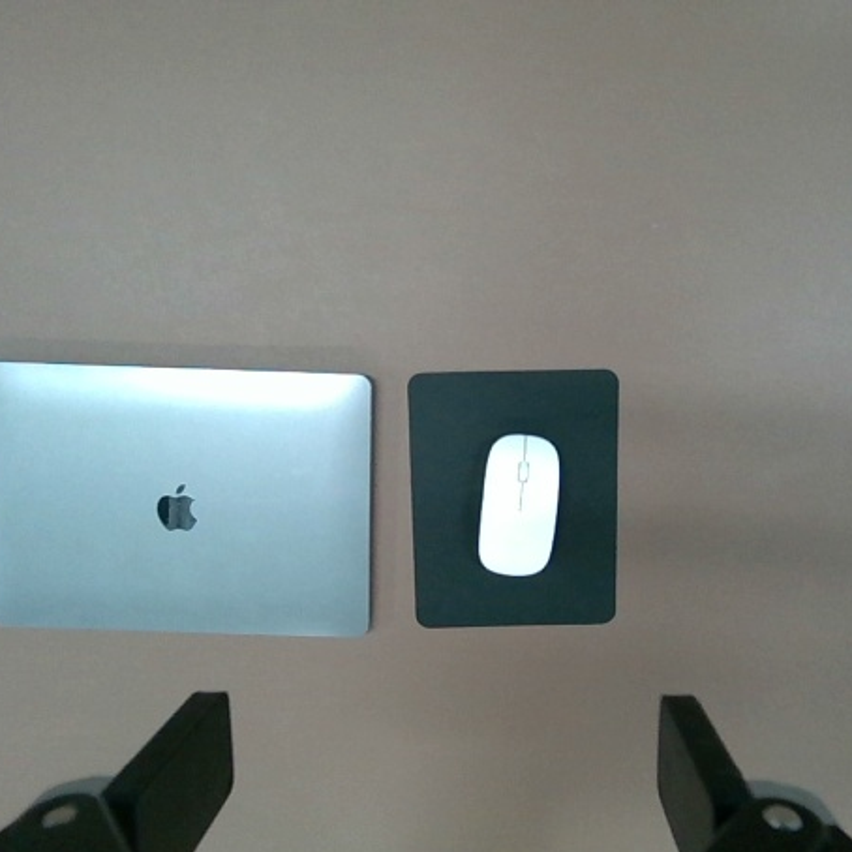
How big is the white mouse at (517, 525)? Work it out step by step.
Actual size ≈ 11.2 cm
Edges: (513, 576), (525, 435)
Size in pixels = √((525 - 513)² + (576 - 435)²) = 142 px
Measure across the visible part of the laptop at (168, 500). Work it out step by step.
Actual size ≈ 20.9 cm
Edges: (164, 629), (173, 368)
Size in pixels = √((173 - 164)² + (629 - 368)²) = 261 px
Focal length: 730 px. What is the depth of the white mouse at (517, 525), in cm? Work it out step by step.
Depth = focal length × actual size / size in pixels = 730 × 11.2 / 142 = 57.6 cm
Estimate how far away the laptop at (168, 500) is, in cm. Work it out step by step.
Depth = focal length × actual size / size in pixels = 730 × 20.9 / 261 = 58.5 cm
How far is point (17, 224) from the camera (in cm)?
53.6
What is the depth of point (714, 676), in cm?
61.4
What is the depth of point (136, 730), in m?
0.603
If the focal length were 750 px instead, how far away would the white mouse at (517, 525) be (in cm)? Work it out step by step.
Depth = focal length × actual size / size in pixels = 750 × 11.2 / 142 = 59.2 cm
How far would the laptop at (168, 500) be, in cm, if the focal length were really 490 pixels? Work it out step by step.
Depth = focal length × actual size / size in pixels = 490 × 20.9 / 261 = 39.2 cm
